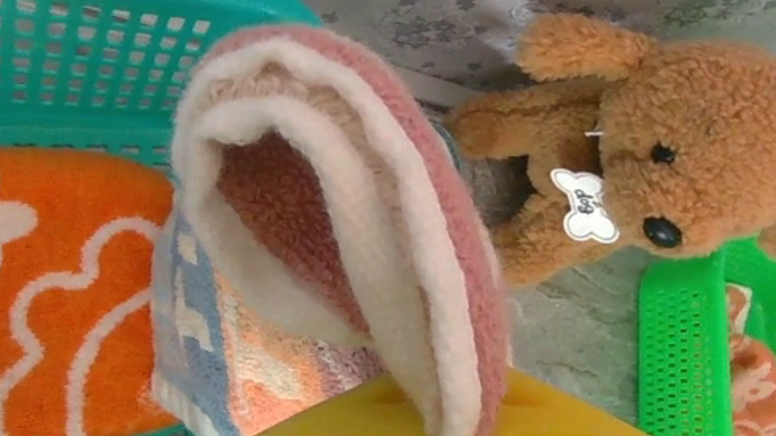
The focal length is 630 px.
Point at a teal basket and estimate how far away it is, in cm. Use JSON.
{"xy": [58, 48], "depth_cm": 25.6}
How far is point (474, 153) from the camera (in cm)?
43.9
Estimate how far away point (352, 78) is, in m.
0.07
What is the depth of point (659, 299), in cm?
49.8
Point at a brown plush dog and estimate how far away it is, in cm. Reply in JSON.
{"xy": [711, 153], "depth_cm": 29.5}
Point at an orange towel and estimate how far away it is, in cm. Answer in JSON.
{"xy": [40, 236], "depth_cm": 26.6}
